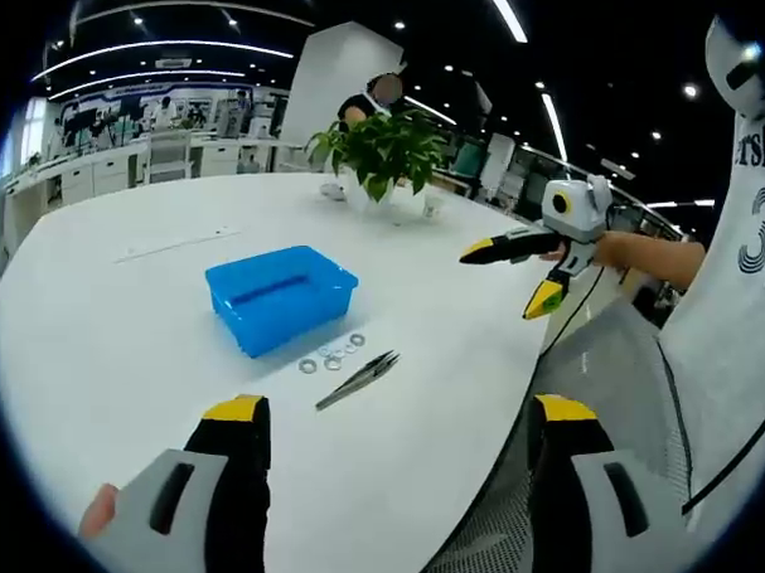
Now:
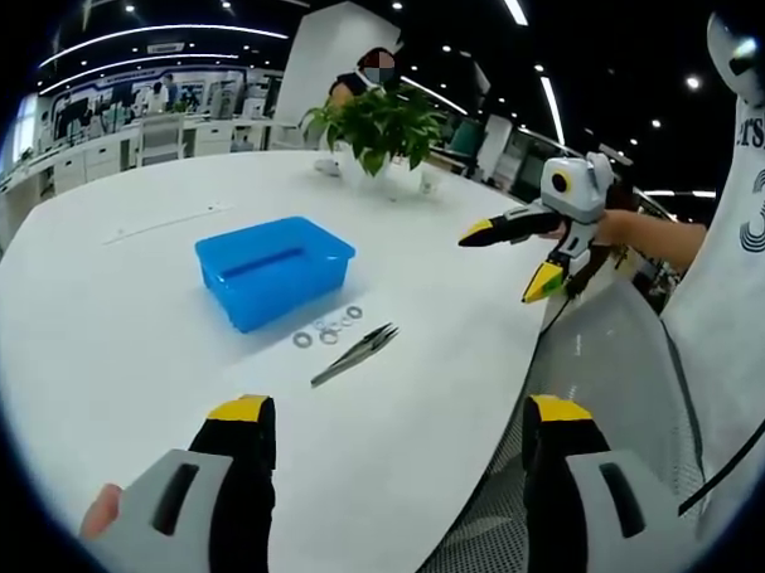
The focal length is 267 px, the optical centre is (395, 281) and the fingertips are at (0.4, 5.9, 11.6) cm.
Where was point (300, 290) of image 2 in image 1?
[305, 317]
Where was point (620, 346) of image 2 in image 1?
[618, 366]
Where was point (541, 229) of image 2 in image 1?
[541, 250]
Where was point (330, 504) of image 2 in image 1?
[331, 518]
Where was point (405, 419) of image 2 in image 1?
[405, 440]
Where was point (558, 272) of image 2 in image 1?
[559, 289]
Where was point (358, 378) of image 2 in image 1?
[361, 402]
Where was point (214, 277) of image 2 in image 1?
[223, 303]
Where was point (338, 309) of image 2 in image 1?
[342, 336]
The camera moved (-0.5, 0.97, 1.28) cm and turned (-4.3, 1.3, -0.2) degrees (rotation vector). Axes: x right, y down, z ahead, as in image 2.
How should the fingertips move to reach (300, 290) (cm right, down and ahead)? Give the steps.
Same point in image 1: (305, 317)
Lens distortion: small
Corrected for the turn = (305, 317) rotated by (4.3, -1.3, 0.2) degrees = (299, 297)
Shift in y = 297 - 290 = 7 px, too small to triangulate
Depth ≈ 27.5 cm
Right of the camera ≈ -10.3 cm
Down from the camera ≈ 1.0 cm
Offset = (right, down, depth) - fingertips = (-10.3, 1.0, 27.5) - (0.4, 5.9, 11.6) = (-10.7, -4.9, 15.9) cm
Between the fingers? no
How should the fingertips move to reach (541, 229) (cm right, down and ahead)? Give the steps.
Same point in image 1: (541, 250)
Lens distortion: too large to triangulate
Depth ≈ 28.3 cm
Right of the camera ≈ 17.5 cm
Down from the camera ≈ -6.2 cm
Offset = (right, down, depth) - fingertips = (17.5, -6.2, 28.3) - (0.4, 5.9, 11.6) = (17.1, -12.1, 16.7) cm
Between the fingers? no
